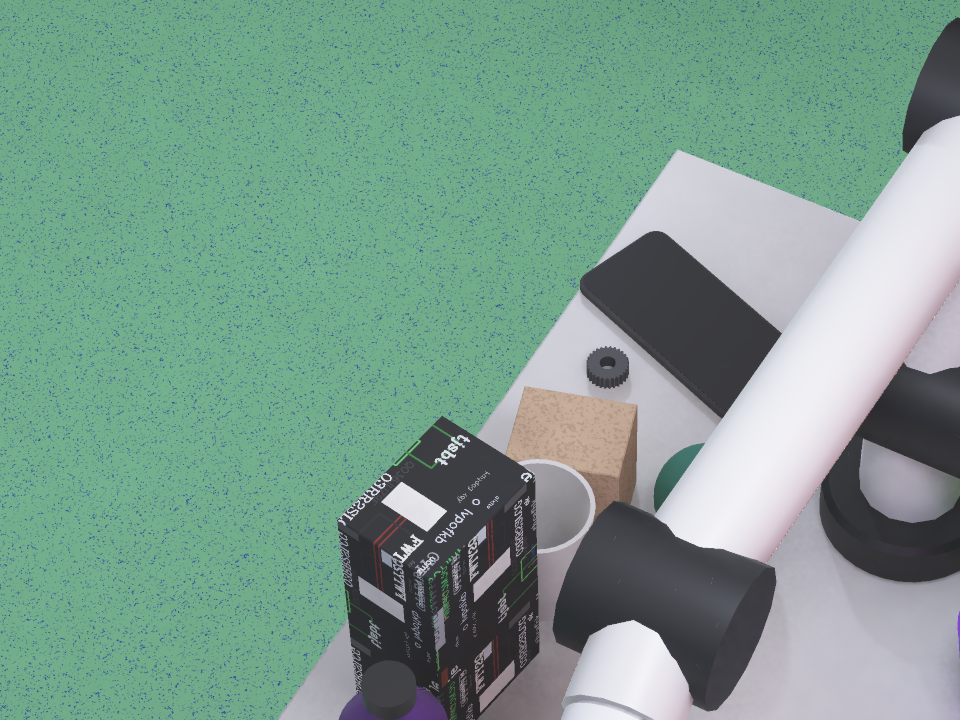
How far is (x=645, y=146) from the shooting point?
10.371ft

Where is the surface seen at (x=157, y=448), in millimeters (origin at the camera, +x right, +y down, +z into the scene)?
(-304, 84, 2941)

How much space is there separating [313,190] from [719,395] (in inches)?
47.59

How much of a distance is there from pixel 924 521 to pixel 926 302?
0.803ft

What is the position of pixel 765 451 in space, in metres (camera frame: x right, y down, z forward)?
(0.150, 0.048, 1.634)

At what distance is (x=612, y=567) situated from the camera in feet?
5.260

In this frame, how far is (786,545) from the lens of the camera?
192.4 cm

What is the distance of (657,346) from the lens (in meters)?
2.014

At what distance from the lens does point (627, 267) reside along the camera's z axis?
205.6 centimetres

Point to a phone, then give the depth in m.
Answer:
(682, 317), 2.029 m

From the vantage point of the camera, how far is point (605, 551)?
5.271 feet

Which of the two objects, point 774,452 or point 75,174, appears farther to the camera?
point 75,174

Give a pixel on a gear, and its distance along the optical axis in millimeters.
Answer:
(607, 375), 1999 millimeters

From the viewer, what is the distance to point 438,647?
5.739ft

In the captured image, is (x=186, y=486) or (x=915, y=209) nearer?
(x=915, y=209)

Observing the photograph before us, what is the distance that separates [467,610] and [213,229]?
1.403 metres

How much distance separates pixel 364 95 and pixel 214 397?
16.27 inches

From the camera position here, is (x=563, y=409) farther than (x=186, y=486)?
No

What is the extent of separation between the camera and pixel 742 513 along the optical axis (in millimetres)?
1622
